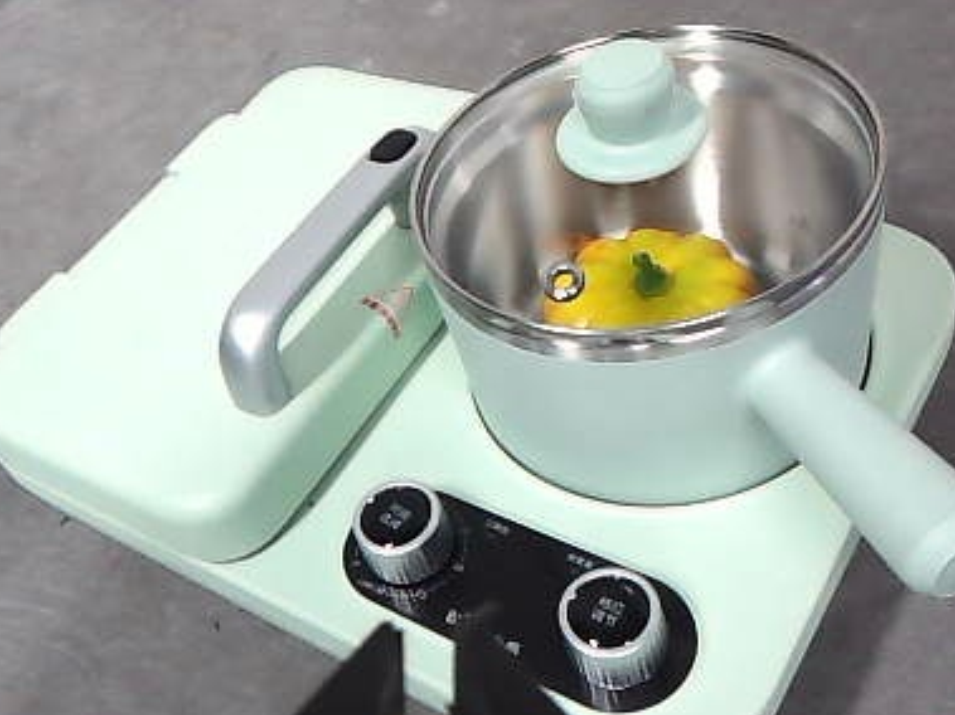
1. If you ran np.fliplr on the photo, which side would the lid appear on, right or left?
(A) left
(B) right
(A) left
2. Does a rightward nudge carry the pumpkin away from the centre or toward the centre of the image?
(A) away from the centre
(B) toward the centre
(A) away from the centre
